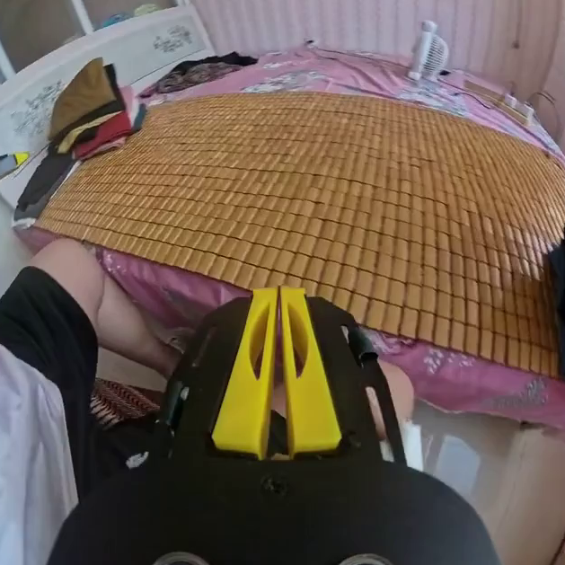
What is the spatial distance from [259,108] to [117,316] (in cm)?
70.8

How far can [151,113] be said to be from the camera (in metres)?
0.840

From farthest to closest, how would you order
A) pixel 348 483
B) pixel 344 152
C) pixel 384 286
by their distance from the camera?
pixel 344 152 > pixel 384 286 > pixel 348 483

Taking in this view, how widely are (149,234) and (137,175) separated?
10.23 inches

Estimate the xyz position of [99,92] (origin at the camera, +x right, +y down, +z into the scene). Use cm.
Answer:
(-60.1, -63.8, 55.9)

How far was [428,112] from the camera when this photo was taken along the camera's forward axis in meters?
0.606

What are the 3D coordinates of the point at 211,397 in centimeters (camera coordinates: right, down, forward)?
(-2.1, 3.3, 6.7)

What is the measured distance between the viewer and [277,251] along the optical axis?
1.213 ft

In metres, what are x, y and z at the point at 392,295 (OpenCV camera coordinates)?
(0.146, 0.016, 0.315)

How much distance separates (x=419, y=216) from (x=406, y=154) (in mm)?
204

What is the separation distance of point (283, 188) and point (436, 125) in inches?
20.78

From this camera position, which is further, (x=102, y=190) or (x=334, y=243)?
(x=102, y=190)

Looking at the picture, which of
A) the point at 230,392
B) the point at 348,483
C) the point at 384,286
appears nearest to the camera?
the point at 348,483

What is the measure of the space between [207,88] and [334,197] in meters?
0.960

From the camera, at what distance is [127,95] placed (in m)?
0.677

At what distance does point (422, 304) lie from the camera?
0.303 m

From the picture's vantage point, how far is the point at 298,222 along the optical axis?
39.4 centimetres

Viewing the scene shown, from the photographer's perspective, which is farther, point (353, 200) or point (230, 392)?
point (353, 200)

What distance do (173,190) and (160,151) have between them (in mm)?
238

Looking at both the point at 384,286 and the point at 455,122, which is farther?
the point at 455,122

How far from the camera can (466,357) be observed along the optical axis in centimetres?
26.9

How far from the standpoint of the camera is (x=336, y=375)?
0.244ft

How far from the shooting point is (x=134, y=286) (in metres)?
0.455
